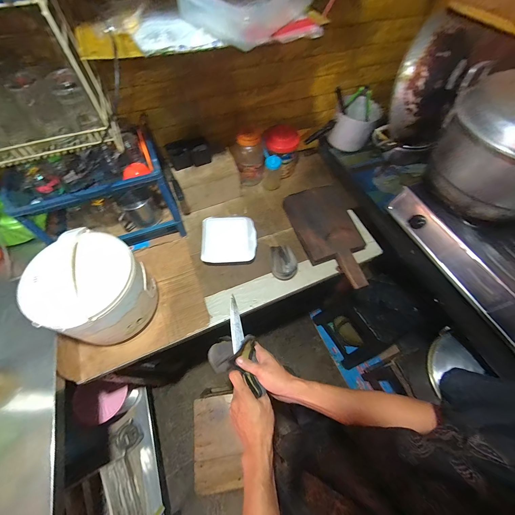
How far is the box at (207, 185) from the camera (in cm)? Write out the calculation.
Edge pixels: (183, 192), (238, 172)
Actual size ~ 23.7 cm
Size in pixels = sqrt((238 - 183)**2 + (192 - 172)**2) = 59 px
Focal length ~ 240 px
Depth = focal length * actual size / size in pixels = 240 * 23.7 / 59 = 96.4 cm
